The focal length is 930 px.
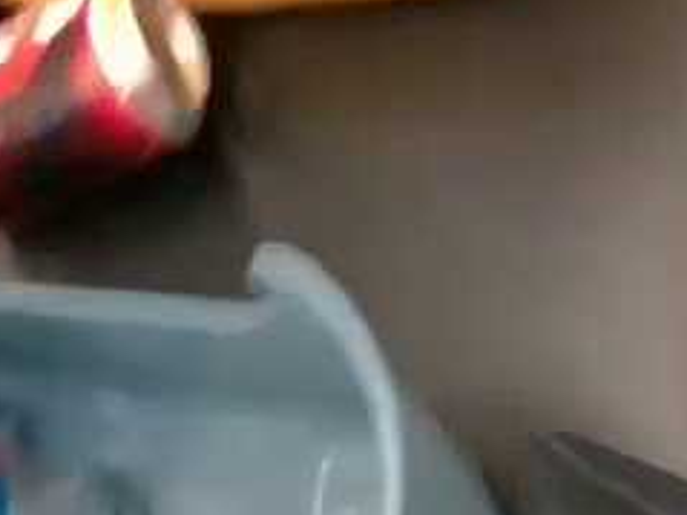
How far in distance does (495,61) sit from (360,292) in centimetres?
8.3

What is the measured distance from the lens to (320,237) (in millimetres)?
314

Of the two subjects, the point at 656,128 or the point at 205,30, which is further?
the point at 205,30

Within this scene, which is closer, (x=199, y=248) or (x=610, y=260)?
(x=610, y=260)

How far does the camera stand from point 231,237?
33.0cm

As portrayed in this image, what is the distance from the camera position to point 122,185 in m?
0.362

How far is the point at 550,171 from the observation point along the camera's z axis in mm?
287

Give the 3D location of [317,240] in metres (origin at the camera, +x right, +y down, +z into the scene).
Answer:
(-0.010, -0.005, 0.314)

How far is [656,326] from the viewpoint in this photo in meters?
0.260

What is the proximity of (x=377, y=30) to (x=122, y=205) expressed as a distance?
0.380 feet

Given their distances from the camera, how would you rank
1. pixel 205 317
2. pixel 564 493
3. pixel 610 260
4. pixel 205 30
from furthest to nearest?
pixel 205 30 → pixel 610 260 → pixel 205 317 → pixel 564 493

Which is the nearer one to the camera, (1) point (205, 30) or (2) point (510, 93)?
(2) point (510, 93)

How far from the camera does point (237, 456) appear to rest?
11.60 inches

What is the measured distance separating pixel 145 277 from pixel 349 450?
11.0 cm

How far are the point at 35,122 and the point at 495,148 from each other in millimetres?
150

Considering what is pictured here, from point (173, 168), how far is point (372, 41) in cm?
8.6

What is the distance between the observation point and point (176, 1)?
0.343 metres

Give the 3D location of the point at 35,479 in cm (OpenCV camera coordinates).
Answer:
(-9.1, 6.6, 26.2)

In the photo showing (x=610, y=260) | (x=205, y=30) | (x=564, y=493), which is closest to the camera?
(x=564, y=493)

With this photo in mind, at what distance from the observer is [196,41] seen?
34.4 centimetres

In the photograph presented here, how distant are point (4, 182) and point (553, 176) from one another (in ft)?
0.604

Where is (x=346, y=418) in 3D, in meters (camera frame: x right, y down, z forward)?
(0.000, 0.047, 0.277)

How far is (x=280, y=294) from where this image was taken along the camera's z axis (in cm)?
19.4
